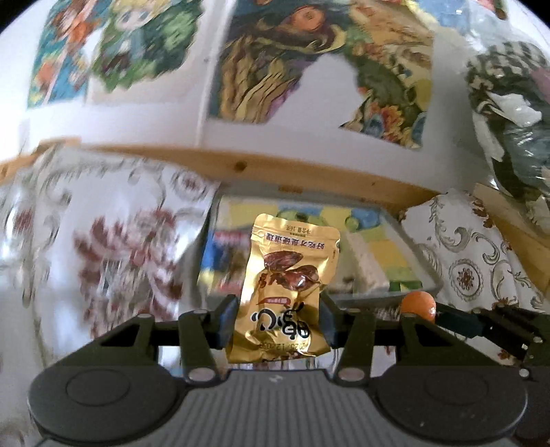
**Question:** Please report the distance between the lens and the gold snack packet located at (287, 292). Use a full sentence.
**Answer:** The distance between the lens and the gold snack packet located at (287, 292) is 149 mm.

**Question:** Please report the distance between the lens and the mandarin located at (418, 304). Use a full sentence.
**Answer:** The distance between the lens and the mandarin located at (418, 304) is 160 mm.

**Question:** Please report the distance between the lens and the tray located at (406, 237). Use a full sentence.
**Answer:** The distance between the lens and the tray located at (406, 237) is 446 mm.

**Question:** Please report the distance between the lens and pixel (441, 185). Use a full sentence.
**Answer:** The distance between the lens and pixel (441, 185) is 617 mm.

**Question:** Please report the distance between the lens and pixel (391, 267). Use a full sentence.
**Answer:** The distance between the lens and pixel (391, 267) is 411 mm.

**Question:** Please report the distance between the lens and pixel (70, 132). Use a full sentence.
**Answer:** The distance between the lens and pixel (70, 132) is 425 mm.

